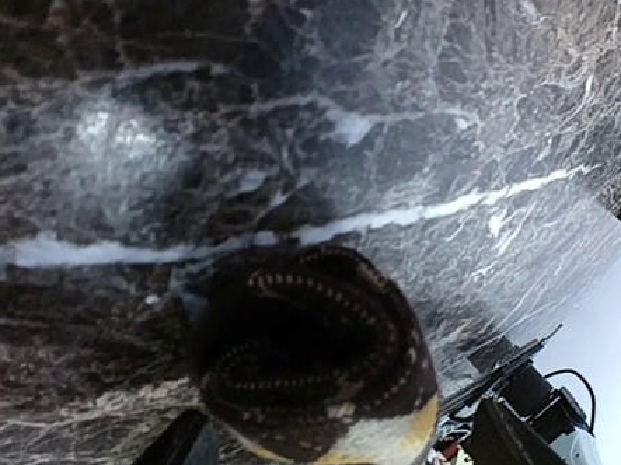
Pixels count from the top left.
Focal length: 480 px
Q1. Work out how far left or right the marble is from the claw. Report lengths in mm.
A1. 20 to the left

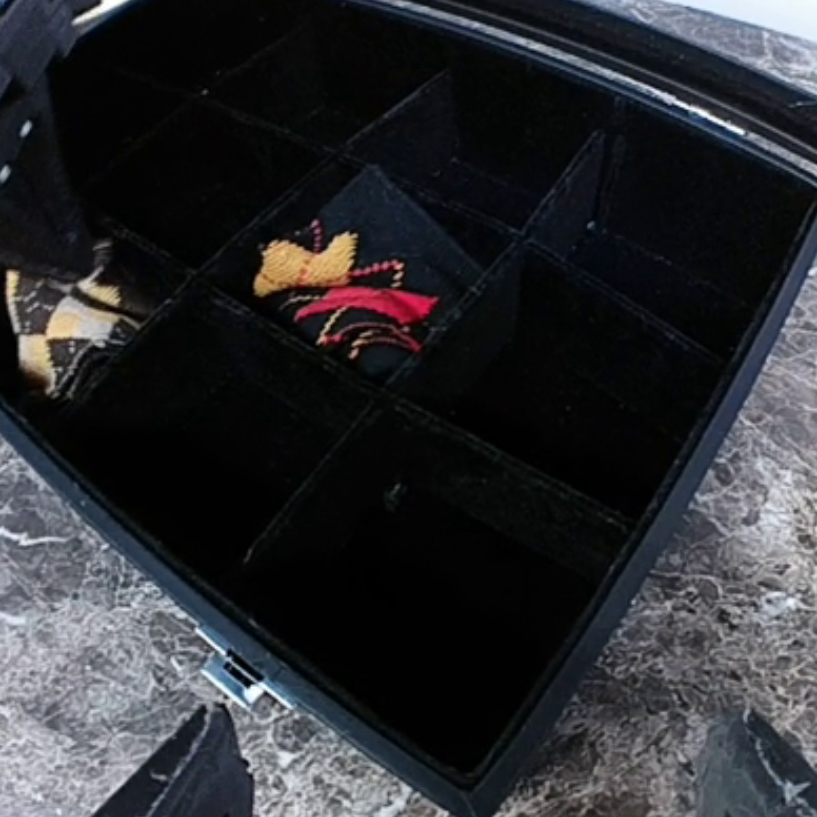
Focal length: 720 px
Q2. Work out how far left or right the black divided case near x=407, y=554 is from the claw. Report lengths in mm.
A2. 22 to the left

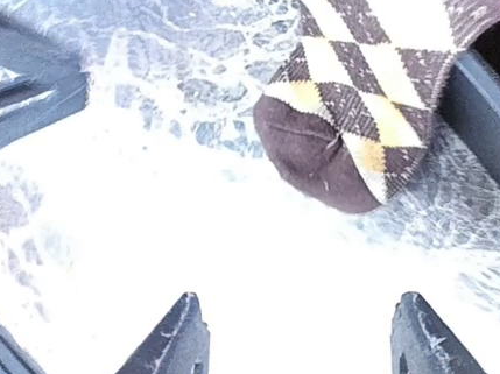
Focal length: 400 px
Q3. Work out how far left or right the marble is from the claw. Report lengths in mm.
A3. 85 to the left

